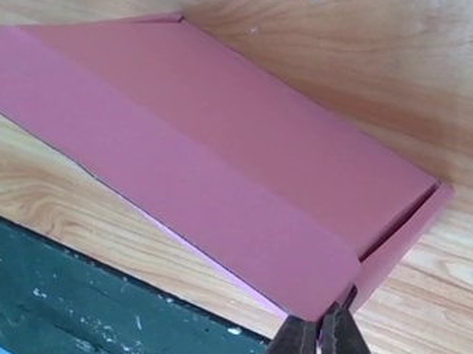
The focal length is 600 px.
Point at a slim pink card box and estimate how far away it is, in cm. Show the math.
Position in the image: (250, 170)
Edge pixels: (17, 25), (393, 266)
Size in the image = √((393 − 17)² + (266 − 25)²) = 447 px
Real size ≈ 12.7 cm
Depth = focal length × real size ÷ size in the image = 600 × 12.7 ÷ 447 = 17.0 cm
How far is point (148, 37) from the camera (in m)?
0.20
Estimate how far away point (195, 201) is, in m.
0.15
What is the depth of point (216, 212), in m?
0.15
